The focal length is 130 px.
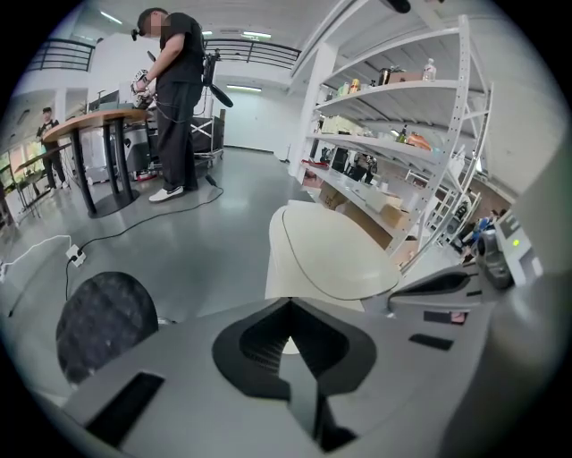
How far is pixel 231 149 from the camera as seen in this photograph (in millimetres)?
3739

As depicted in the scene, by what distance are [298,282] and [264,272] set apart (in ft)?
1.661

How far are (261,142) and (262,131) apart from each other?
380 millimetres

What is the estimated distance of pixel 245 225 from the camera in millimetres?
861

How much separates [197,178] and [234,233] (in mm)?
1148

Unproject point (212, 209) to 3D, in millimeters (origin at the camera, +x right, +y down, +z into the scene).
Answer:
(-574, -157, 926)

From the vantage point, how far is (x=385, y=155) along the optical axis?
3.224ft

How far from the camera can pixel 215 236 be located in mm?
726

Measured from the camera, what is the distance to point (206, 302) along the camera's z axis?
1.429 feet

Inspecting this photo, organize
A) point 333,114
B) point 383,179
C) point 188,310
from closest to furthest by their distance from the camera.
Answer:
point 188,310
point 383,179
point 333,114

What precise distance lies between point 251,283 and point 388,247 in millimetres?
724

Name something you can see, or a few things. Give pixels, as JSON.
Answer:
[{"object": "person", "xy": [174, 99]}, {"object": "bin", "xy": [331, 260]}]

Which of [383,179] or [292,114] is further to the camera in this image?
[292,114]

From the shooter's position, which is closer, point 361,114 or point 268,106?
point 361,114

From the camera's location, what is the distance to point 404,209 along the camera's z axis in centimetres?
67.8

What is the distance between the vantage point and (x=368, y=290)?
5.89 inches

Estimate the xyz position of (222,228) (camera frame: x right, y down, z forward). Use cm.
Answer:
(-41.2, -1.4, 79.5)

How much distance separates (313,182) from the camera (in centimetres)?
239.2
